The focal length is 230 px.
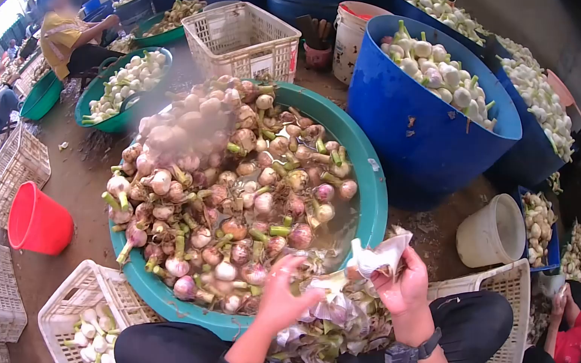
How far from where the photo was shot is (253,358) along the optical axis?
0.251 meters

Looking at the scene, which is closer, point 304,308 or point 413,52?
point 304,308

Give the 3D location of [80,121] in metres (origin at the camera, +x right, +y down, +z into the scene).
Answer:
(-0.915, -0.297, 0.676)

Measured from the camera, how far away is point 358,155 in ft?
2.107

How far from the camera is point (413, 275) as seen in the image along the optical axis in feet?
0.907

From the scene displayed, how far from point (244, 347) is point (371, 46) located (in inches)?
26.27

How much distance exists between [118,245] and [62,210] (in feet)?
1.567

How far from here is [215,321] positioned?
0.407m

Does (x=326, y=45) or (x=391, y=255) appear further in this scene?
(x=326, y=45)

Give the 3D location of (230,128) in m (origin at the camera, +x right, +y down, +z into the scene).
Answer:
(-0.154, -0.140, 0.582)

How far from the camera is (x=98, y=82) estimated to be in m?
0.829

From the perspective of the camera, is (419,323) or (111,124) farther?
(111,124)

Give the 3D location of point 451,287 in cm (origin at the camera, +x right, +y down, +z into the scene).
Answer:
(48.1, 29.0, 49.6)

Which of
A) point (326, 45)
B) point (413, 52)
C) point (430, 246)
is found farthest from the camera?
point (326, 45)

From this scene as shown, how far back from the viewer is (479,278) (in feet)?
1.277

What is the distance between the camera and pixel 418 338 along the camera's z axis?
0.238 m

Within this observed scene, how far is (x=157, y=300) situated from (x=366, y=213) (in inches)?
21.70

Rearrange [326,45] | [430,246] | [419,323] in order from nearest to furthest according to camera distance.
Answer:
[419,323] → [430,246] → [326,45]

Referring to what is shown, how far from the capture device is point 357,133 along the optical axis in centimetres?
65.2

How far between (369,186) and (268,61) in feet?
1.934

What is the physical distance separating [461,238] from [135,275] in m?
1.113

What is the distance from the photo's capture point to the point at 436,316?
348 mm

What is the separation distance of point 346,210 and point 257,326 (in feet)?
1.567
